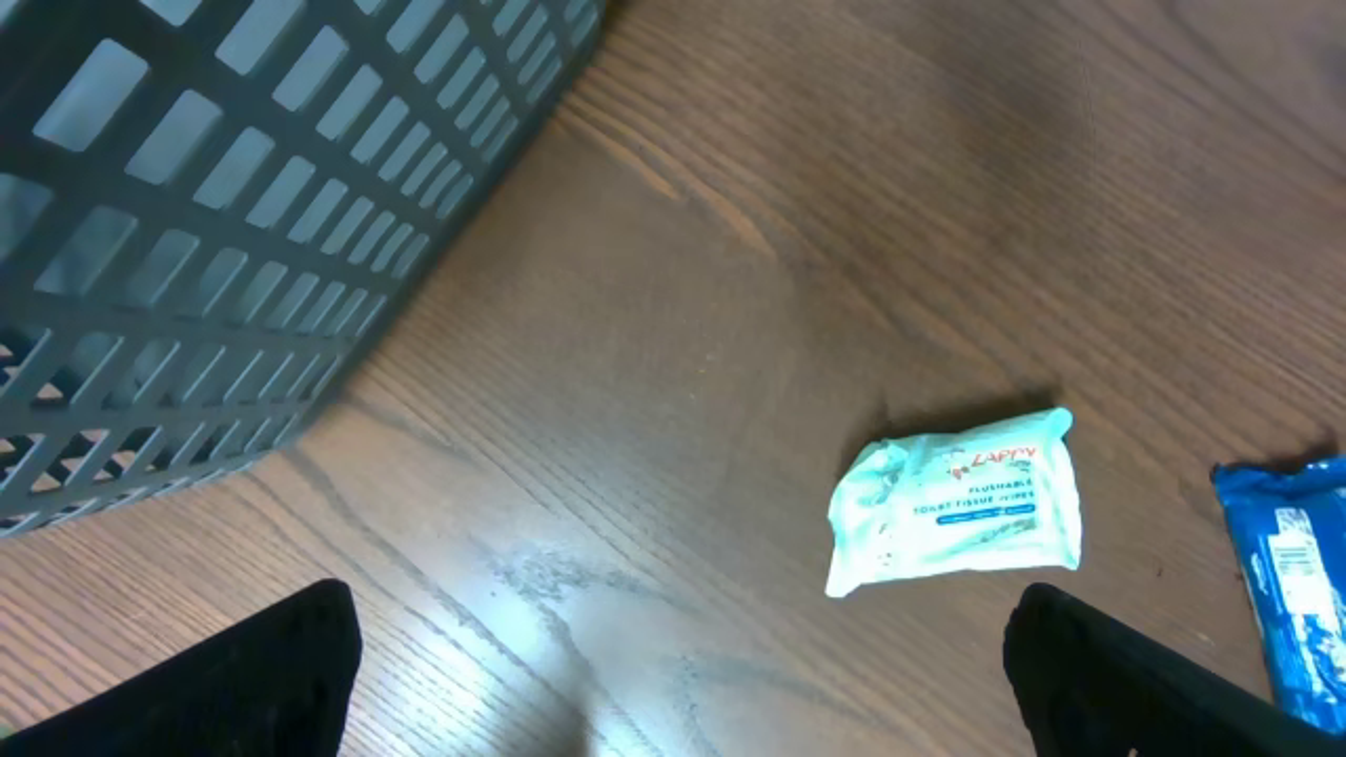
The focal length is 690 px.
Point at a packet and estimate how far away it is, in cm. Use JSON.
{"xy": [951, 501], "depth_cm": 32.5}
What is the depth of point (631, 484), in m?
0.370
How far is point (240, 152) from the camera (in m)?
0.186
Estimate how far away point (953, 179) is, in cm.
37.0
